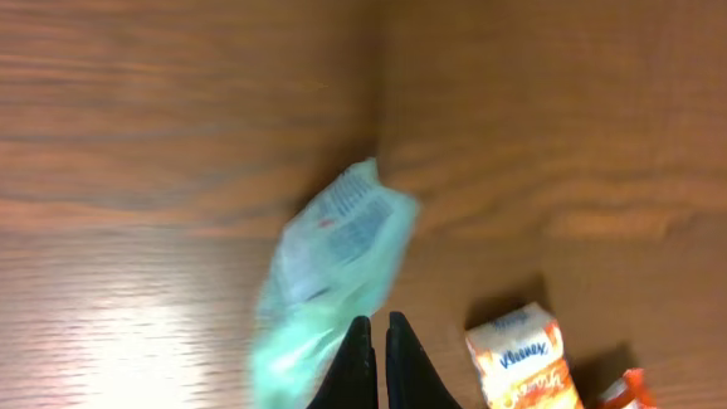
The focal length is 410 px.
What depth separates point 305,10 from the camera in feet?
0.721

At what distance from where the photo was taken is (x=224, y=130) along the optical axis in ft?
0.718

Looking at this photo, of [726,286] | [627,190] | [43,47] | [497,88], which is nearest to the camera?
[43,47]

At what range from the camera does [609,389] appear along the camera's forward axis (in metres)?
0.285

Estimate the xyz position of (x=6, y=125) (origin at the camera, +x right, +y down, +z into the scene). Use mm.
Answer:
(-173, -39, 200)

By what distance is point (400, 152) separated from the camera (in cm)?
23.9

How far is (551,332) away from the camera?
239 millimetres

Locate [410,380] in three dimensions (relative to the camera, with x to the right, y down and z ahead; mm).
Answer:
(8, 28, 66)

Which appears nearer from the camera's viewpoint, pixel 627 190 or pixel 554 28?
pixel 554 28

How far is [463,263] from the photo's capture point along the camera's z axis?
25.5cm

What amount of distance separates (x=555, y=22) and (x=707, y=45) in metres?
0.121

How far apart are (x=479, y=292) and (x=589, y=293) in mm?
82

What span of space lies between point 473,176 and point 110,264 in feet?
0.687

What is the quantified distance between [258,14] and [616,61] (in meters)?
0.227

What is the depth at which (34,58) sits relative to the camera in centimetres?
19.8

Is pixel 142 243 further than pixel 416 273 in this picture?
No

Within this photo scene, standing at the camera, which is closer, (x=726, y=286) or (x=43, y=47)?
(x=43, y=47)

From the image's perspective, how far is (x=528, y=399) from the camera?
24.1cm

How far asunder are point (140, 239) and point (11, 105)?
8.7cm

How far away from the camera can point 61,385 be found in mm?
219

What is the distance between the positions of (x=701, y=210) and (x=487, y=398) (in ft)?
0.681

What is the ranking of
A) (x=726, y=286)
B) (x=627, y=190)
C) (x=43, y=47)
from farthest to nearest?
(x=726, y=286)
(x=627, y=190)
(x=43, y=47)

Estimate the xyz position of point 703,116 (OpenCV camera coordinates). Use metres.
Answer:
(0.240, -0.062, 0.280)
